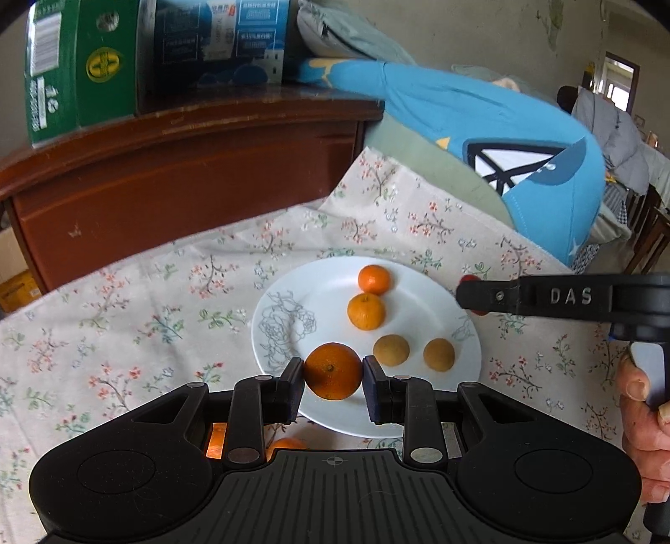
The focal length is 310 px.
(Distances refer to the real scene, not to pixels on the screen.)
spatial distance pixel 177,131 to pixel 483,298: 29 cm
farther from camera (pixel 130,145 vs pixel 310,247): pixel 310,247
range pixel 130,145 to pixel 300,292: 22 cm
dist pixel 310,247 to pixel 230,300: 12 cm
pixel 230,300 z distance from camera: 29 cm
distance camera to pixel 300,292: 30 cm
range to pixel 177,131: 24 cm
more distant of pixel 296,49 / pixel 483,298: pixel 296,49
